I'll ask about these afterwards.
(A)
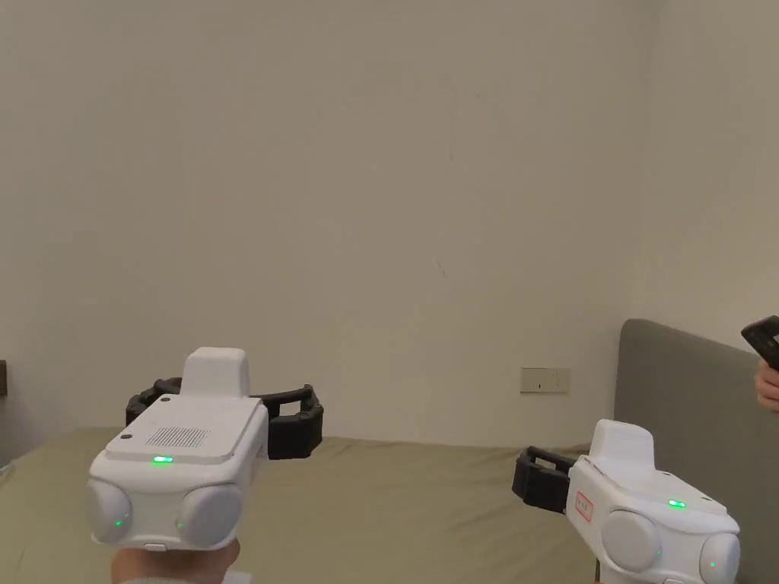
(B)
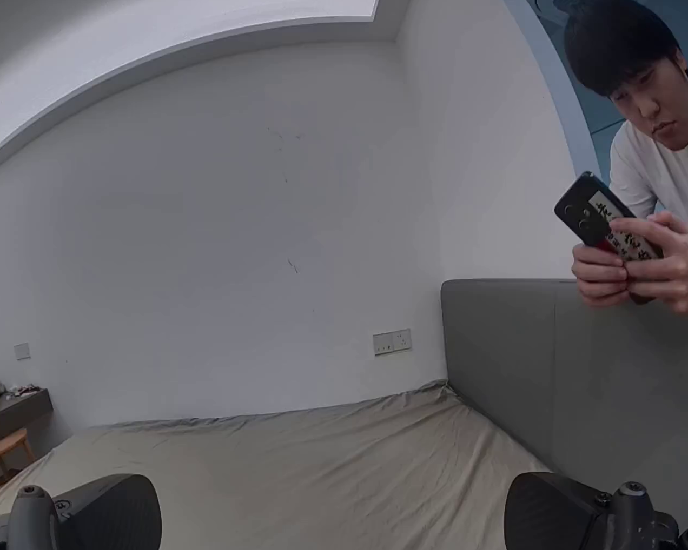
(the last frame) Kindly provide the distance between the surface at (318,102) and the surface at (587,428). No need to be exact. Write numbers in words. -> One hundred sixty centimetres.
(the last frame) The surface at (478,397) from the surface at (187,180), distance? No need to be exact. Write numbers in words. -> One hundred fifty-six centimetres.
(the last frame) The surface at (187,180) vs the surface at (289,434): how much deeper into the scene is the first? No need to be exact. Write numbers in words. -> Twenty-four centimetres.
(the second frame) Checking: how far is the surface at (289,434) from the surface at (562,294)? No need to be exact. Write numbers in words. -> One hundred three centimetres.
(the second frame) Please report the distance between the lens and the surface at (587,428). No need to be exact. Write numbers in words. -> Forty-seven centimetres.
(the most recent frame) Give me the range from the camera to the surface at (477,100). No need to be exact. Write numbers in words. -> Eighty-nine centimetres.
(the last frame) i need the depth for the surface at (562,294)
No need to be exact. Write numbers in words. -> Fifty-eight centimetres.
